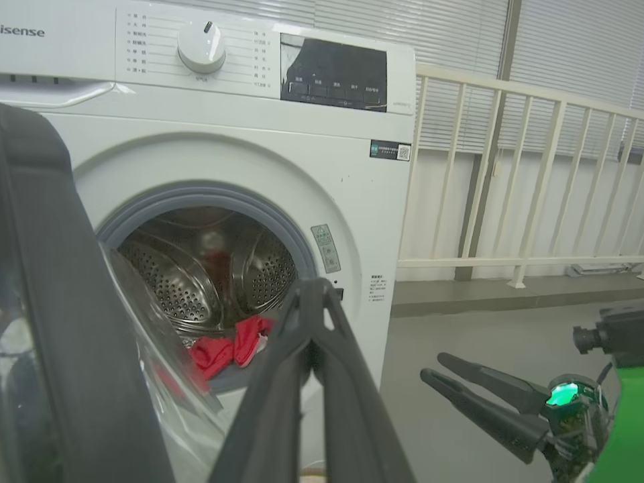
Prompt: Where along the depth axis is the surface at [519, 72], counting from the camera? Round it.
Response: 1.5 m

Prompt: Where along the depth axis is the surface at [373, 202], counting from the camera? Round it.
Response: 0.5 m

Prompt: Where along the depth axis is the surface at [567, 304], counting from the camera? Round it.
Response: 1.6 m

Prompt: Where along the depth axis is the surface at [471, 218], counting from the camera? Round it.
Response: 1.6 m

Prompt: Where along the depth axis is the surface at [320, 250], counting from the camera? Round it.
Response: 0.5 m

